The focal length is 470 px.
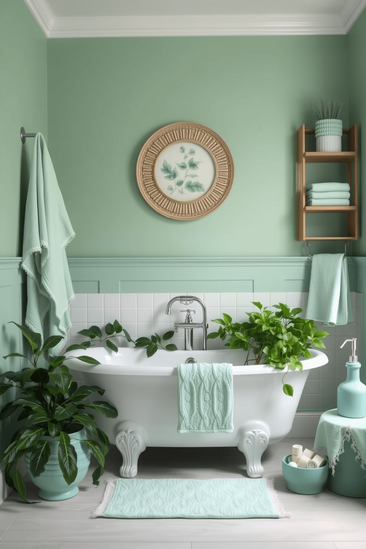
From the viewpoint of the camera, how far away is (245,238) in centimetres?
320

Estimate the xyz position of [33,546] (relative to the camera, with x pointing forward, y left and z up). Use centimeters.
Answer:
(194, 62, -113)

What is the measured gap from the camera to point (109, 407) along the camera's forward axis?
2490mm

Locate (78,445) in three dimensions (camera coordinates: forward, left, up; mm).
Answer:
(2344, 523, -857)

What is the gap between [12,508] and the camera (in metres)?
2.24

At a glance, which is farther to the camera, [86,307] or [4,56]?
[86,307]

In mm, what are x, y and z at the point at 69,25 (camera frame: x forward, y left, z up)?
(3131, 757, 1662)

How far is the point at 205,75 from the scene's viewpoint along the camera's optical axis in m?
3.18

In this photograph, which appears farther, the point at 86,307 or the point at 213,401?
the point at 86,307

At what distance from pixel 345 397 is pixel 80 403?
1.38 meters

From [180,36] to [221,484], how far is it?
280 cm

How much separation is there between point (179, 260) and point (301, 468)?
4.81ft

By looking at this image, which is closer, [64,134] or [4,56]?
[4,56]

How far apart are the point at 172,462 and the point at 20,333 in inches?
45.8

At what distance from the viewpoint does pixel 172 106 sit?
10.4 feet

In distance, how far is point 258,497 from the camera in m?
2.33

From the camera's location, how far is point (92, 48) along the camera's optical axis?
10.4ft

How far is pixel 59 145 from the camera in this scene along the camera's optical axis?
3189 mm

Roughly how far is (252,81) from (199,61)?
1.26 ft

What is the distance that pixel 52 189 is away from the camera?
2742mm

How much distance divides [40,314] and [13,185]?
743mm
